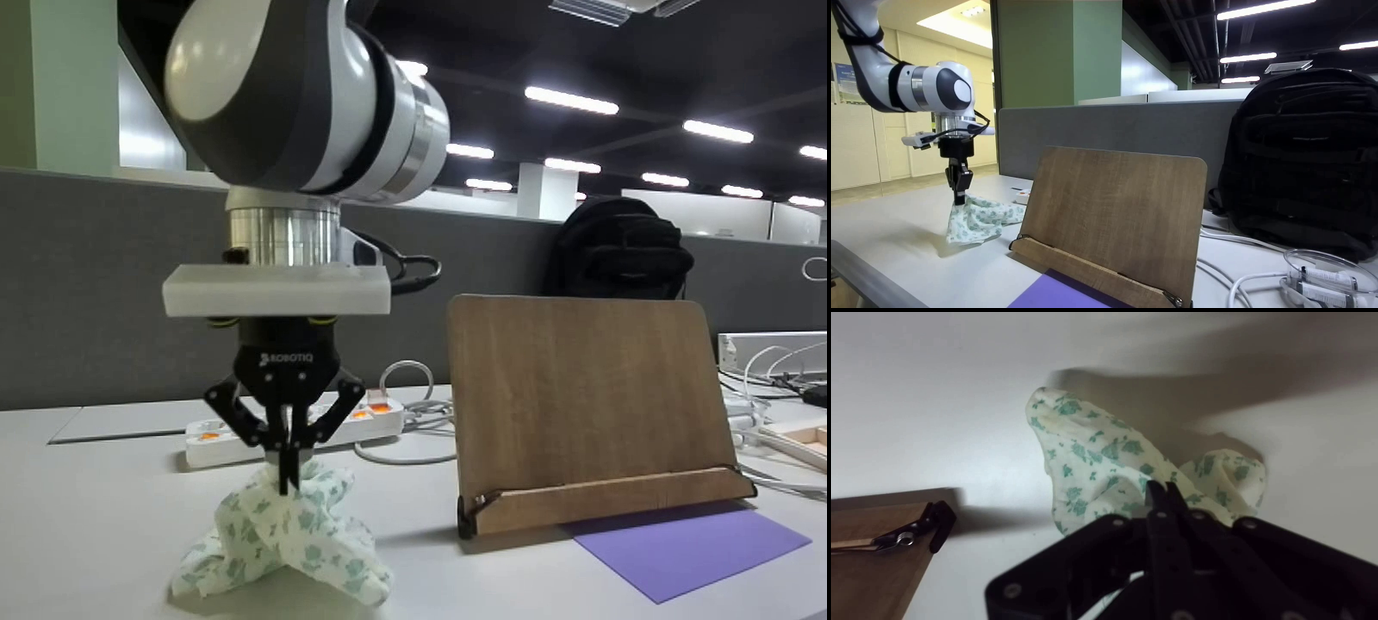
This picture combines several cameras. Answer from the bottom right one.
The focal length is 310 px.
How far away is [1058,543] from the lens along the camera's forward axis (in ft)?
0.352

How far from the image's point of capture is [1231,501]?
0.216 meters

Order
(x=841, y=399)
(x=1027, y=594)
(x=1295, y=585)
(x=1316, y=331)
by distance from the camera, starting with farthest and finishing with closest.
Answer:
(x=841, y=399) → (x=1316, y=331) → (x=1295, y=585) → (x=1027, y=594)

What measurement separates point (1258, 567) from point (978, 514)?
0.857 feet

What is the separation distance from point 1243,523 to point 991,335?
227mm

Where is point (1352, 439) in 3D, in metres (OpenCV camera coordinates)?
(0.212, -0.024, 0.270)

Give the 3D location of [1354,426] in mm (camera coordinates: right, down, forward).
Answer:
(210, -35, 267)

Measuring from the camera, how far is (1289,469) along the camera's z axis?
27.9 centimetres

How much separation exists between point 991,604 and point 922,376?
240 millimetres

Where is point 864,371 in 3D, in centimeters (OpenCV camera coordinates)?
(-19.7, -7.8, 25.6)

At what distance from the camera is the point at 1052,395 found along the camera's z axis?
212 mm

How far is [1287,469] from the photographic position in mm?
279

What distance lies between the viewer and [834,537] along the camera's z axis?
9.98 inches

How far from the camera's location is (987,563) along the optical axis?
31.0 cm

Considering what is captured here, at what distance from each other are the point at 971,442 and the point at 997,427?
0.086 feet

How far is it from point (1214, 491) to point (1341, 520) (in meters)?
0.166

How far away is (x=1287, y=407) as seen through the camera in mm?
261

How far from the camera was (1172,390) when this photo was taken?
0.257 metres

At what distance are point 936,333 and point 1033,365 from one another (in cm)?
7.8

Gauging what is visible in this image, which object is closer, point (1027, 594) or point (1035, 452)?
point (1027, 594)

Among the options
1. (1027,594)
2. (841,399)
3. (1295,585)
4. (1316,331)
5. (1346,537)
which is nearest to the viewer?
(1027,594)

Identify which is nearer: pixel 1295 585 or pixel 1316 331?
pixel 1295 585

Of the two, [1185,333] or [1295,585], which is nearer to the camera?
[1295,585]
